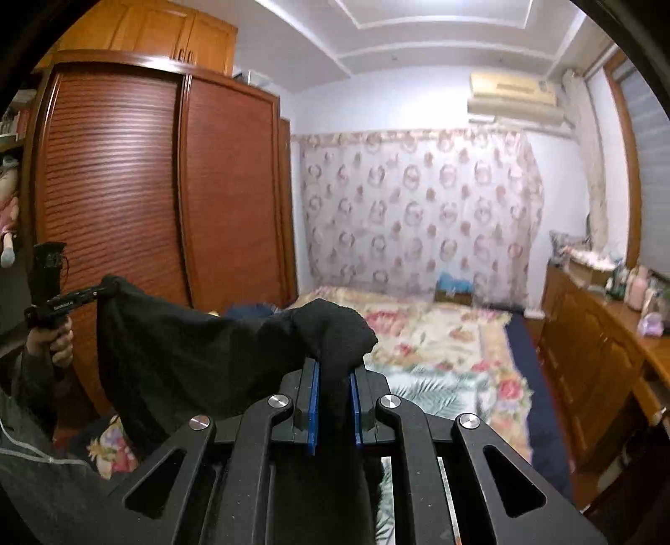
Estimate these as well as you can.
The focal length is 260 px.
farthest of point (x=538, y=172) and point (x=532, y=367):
Point (x=538, y=172)
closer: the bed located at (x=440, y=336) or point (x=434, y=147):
The bed located at (x=440, y=336)
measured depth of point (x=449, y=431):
0.2 feet
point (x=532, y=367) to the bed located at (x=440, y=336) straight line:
1.7 feet
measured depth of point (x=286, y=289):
6.3 feet
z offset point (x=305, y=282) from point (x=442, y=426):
9.0 feet
